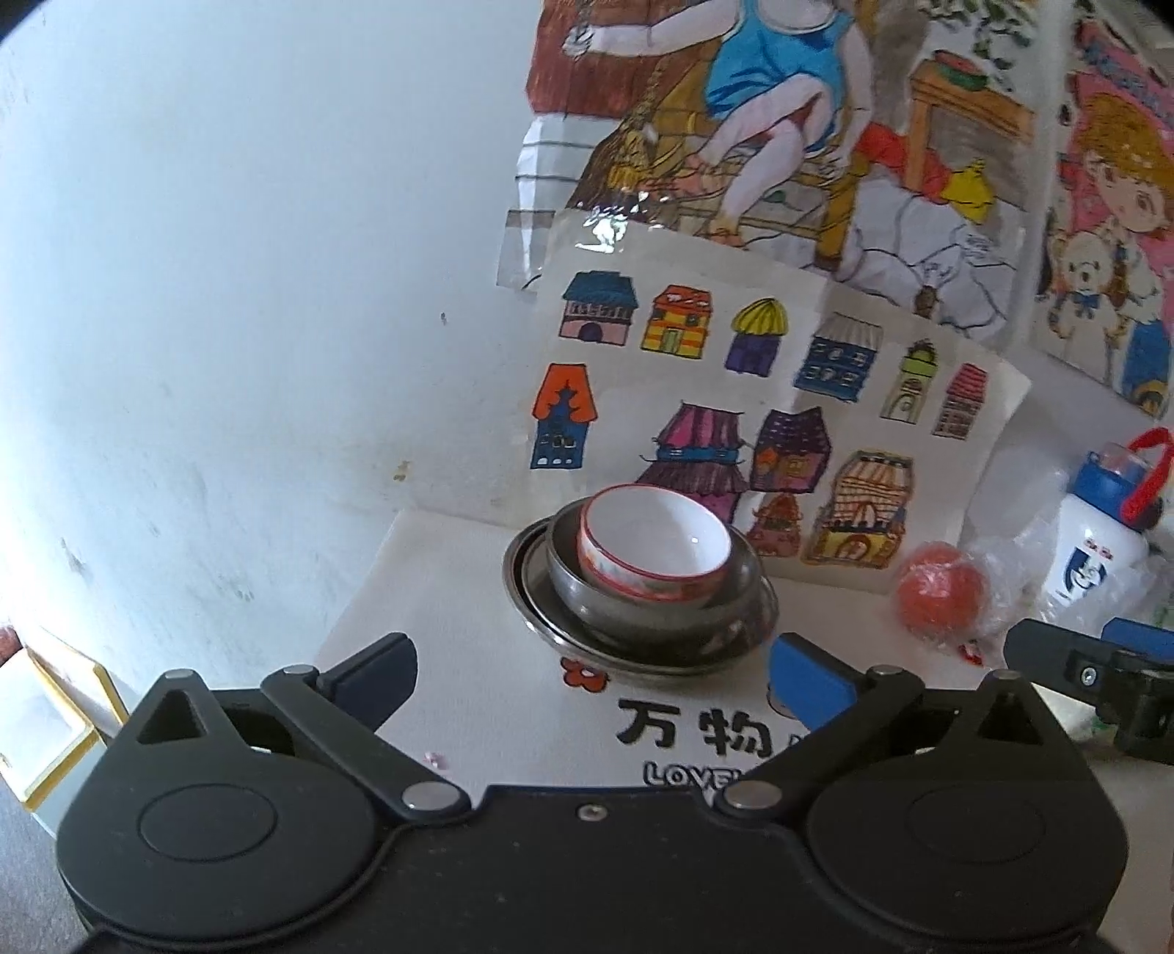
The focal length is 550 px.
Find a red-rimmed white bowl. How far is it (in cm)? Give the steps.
Position in the image: (650, 544)
Endpoints: (578, 533), (729, 555)
Size in the image = sqrt((729 - 578)^2 + (555 - 533)^2) = 153 px
Real size ≈ 8.6 cm
Distance = focal length * real size / size in the image = 550 * 8.6 / 153 = 30.9 cm
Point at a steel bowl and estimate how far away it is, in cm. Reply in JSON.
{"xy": [642, 624], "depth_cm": 27.3}
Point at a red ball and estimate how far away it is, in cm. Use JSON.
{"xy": [939, 594], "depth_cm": 34.0}
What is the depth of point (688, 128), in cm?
28.5
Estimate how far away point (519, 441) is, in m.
0.389
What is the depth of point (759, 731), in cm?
27.3
